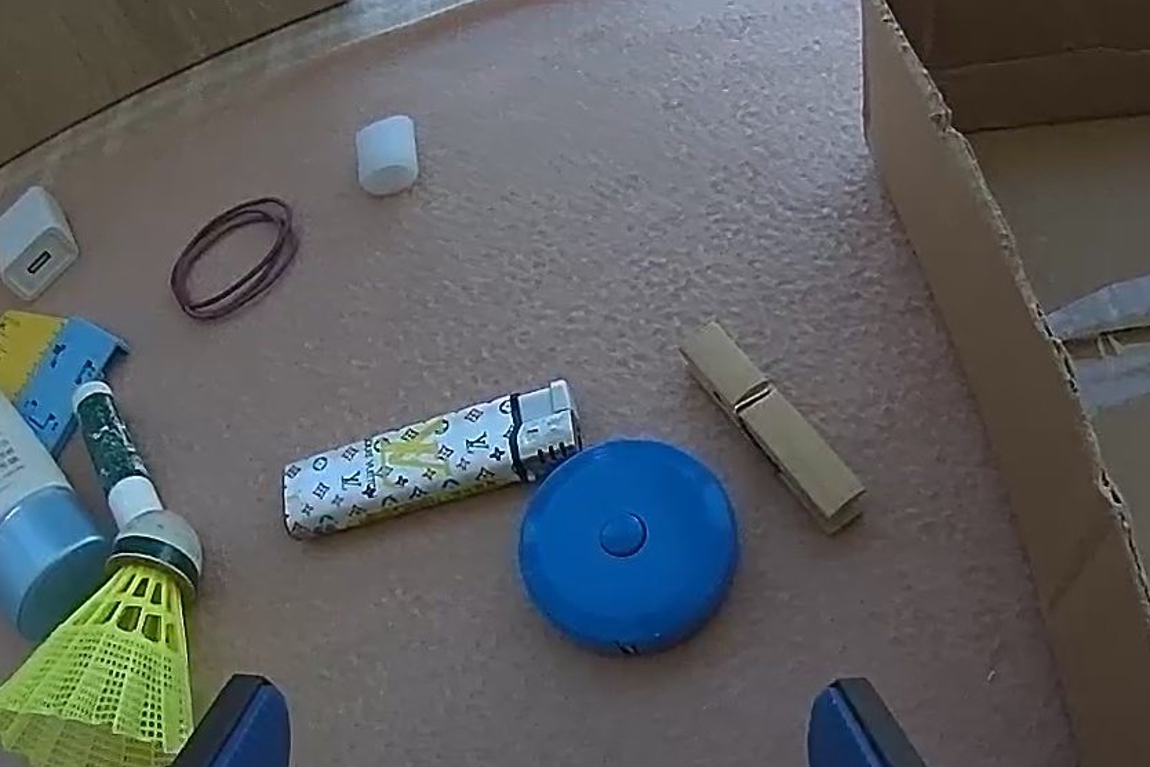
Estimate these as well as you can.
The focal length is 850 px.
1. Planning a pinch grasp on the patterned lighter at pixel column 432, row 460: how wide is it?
approximately 2.2cm
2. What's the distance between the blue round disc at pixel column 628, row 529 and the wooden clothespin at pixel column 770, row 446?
approximately 3.8cm
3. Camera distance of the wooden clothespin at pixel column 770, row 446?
approximately 19.0cm
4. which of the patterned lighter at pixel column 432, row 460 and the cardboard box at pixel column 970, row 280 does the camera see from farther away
the patterned lighter
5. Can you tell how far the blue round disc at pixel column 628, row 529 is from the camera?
approximately 18.9cm
